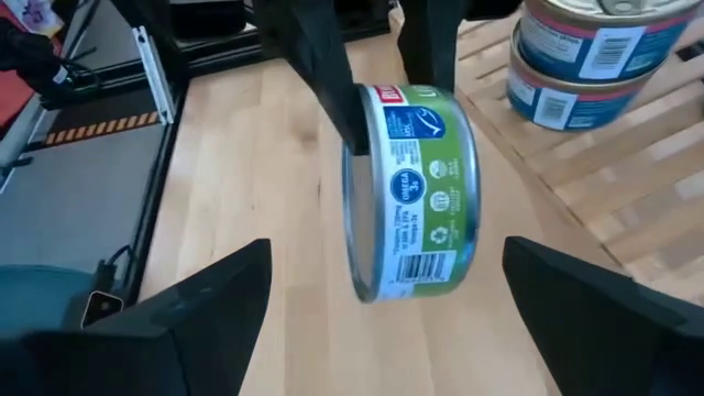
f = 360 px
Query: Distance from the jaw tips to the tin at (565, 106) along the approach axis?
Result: Approx. 12.7 centimeters.
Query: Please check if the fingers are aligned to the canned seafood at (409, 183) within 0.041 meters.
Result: Yes.
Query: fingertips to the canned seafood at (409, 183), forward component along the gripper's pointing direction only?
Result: Around 0.8 centimeters to go.
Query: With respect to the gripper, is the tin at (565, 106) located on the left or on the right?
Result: Pretty sure it's right.
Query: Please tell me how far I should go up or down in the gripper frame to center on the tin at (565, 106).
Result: Move the gripper 3.3 centimeters up.
